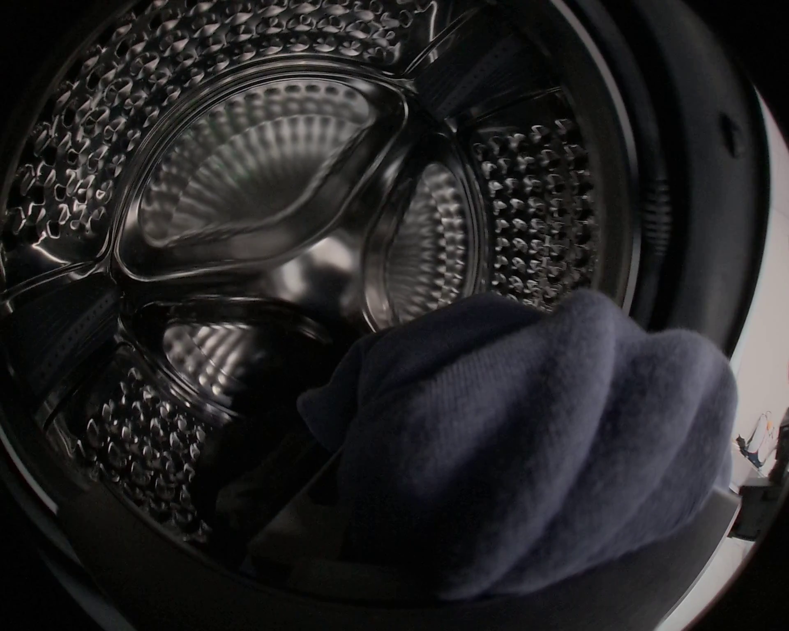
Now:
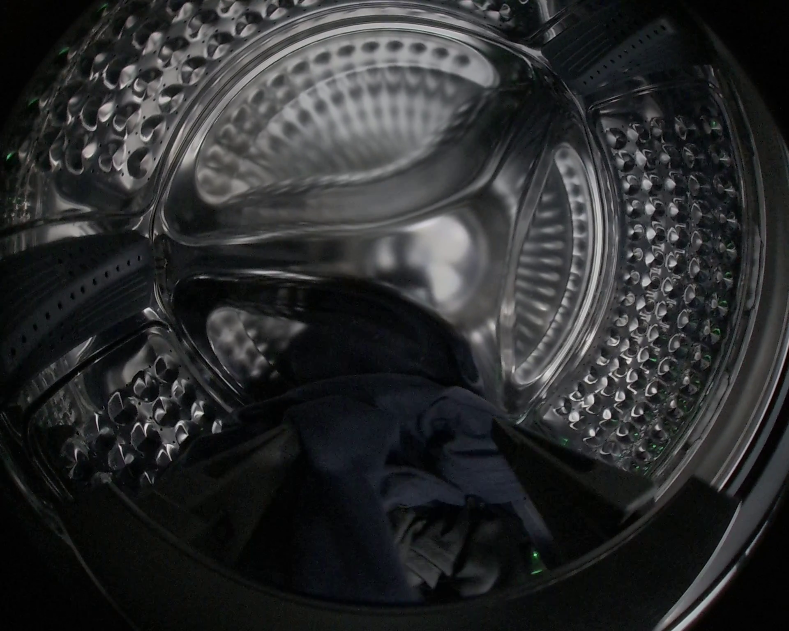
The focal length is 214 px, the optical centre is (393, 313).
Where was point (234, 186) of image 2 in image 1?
[173, 230]
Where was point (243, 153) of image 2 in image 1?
[178, 200]
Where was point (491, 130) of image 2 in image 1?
[369, 160]
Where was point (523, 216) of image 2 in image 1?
[399, 225]
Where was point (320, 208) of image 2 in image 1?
[240, 241]
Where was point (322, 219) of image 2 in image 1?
[243, 249]
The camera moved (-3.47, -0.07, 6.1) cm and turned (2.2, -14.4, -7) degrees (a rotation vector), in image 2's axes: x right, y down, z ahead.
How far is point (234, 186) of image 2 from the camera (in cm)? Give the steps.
In image 1: (173, 230)
Lens distortion: too large to triangulate
Estimated depth ~ 13.0 cm
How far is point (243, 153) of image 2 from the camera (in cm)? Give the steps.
In image 1: (178, 200)
Lens distortion: too large to triangulate
Estimated depth ~ 12.6 cm
